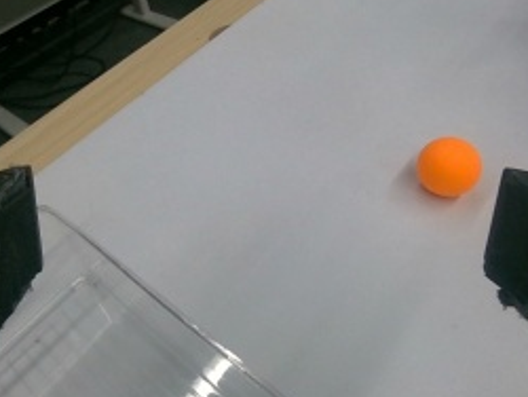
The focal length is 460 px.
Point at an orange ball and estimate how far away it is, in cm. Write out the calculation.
Location: (450, 163)
Edges: (417, 167), (480, 167)
Apparent size = 480 - 417 = 63 px
Physical size ≈ 3.9 cm
Depth = focal length × physical size / apparent size = 460 × 3.9 / 63 = 28.5 cm
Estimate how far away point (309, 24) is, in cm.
50.7
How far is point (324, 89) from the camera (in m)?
0.427
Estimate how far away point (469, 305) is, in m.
0.268
